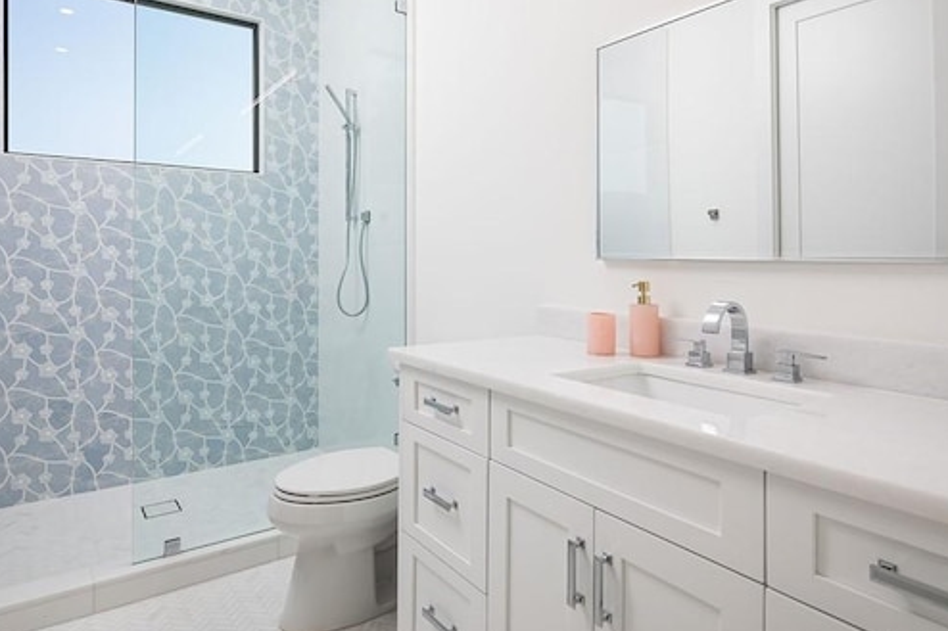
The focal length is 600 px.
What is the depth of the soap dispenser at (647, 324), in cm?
147.3
